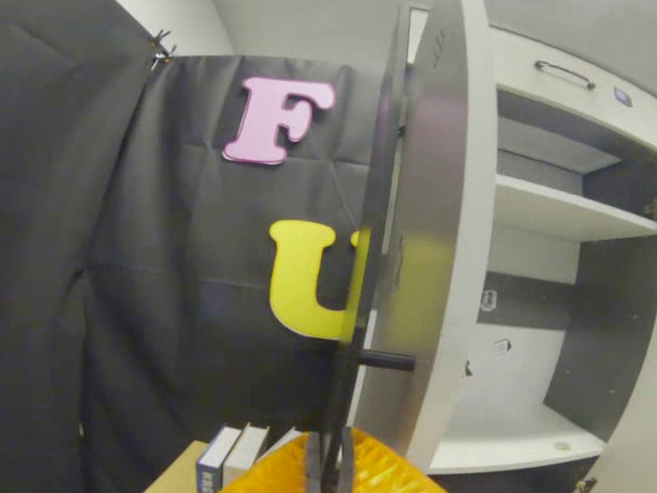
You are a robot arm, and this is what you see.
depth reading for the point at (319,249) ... 28.0 inches.
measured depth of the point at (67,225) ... 26.1 inches.
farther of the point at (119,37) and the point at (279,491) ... The point at (119,37).
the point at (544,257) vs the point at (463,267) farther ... The point at (544,257).
